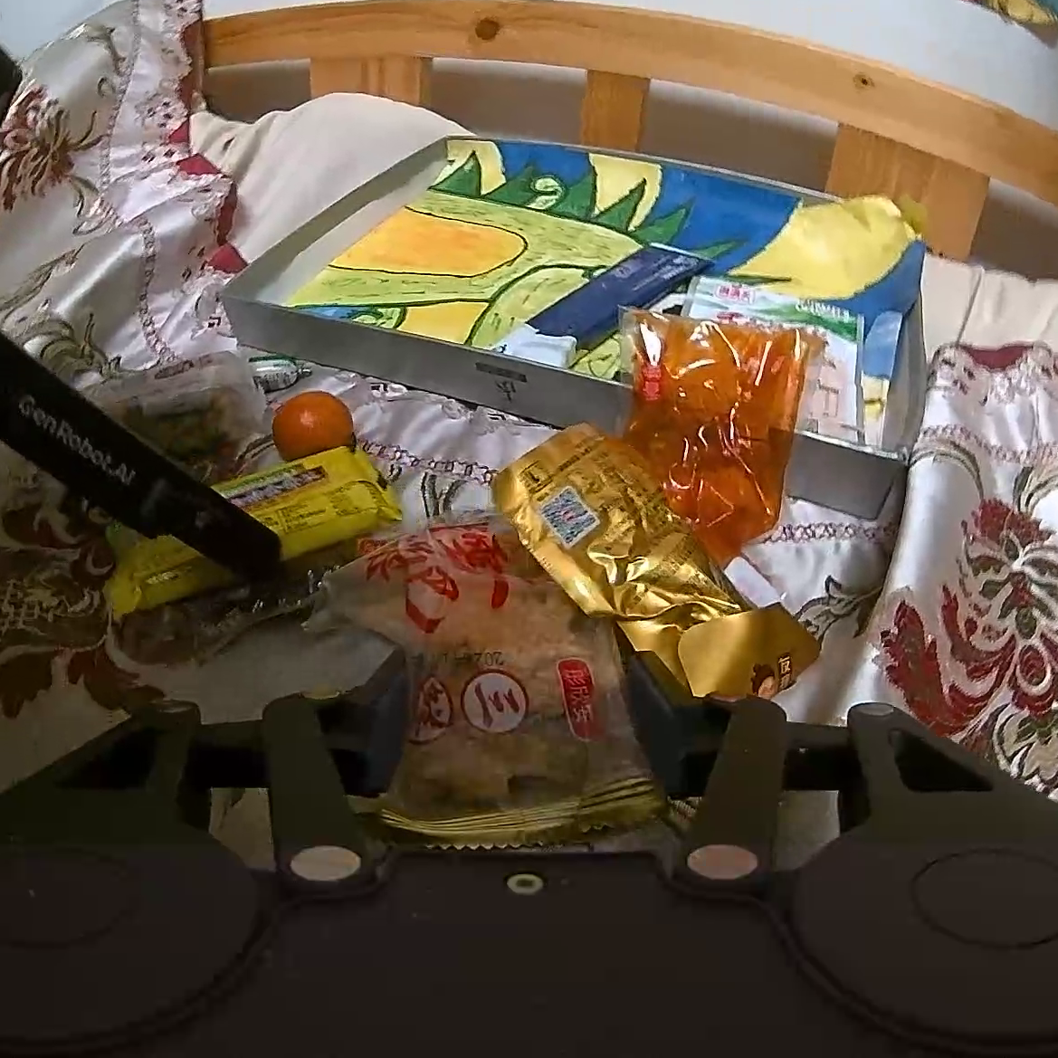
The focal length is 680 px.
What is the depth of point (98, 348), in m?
0.32
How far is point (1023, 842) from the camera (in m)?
0.05
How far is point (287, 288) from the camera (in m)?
0.38
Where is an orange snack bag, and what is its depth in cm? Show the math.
Location: (716, 389)
Endpoints: (626, 431), (789, 451)
Size in pixels = √((789 − 626)² + (451 − 431)²) = 164 px
Real size ≈ 5.9 cm
Depth = focal length × real size ÷ size in pixels = 680 × 5.9 ÷ 164 = 24.5 cm
